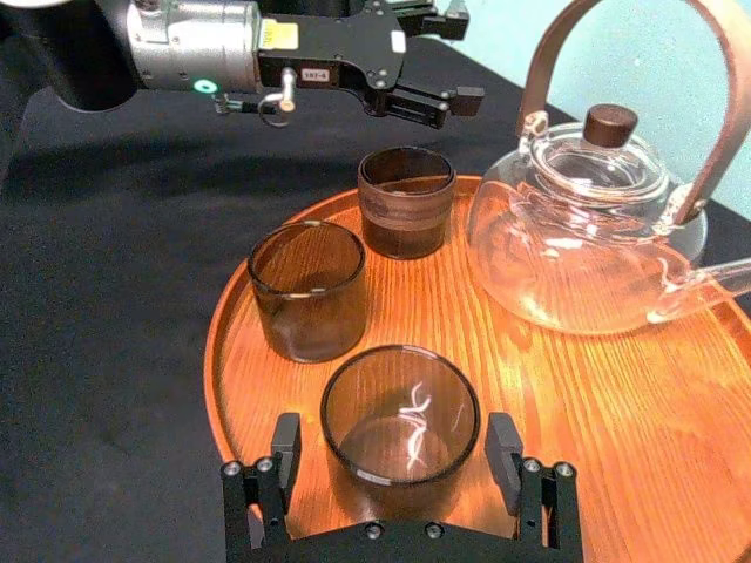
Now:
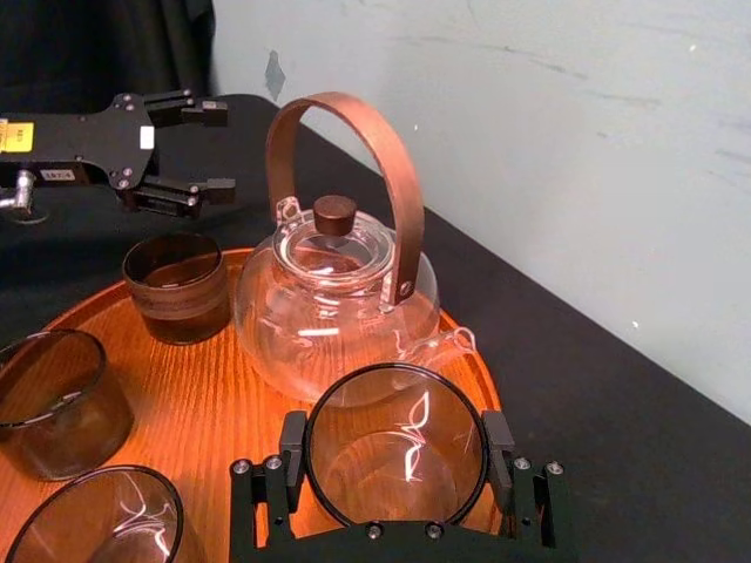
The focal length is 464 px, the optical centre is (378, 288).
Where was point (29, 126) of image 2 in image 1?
[294, 26]
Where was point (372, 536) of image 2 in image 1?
on the gripper
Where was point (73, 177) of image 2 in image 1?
[327, 78]
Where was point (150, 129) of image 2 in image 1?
[401, 34]
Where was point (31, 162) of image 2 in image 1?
[297, 59]
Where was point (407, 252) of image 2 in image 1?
[722, 161]
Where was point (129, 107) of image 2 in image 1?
[379, 12]
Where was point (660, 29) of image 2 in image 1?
out of view
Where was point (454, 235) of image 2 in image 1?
hidden
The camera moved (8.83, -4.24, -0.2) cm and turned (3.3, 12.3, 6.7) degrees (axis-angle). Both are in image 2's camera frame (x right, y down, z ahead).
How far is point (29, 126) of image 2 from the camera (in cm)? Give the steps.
In image 1: (294, 26)
Lens distortion: small
With the camera's turn undone = (294, 26) rotated by (-3.3, -12.3, -6.7) degrees = (159, 61)
Shift in x = 159 − 29 = 130 px
Pixels from centre = 159 − 378 = -219 px
Depth = (focal length × move right − pixels from centre × move ahead) ÷ shift = (464 × 8.83 − (-219) × (-0.2)) ÷ 130 = (4097.12 − 43.8) ÷ 130 = 4053.32 ÷ 130 = 31.2 cm
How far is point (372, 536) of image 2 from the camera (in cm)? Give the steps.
In image 1: it moves with the camera, so can't triangulate
Estimated depth ≈ 12.2 cm
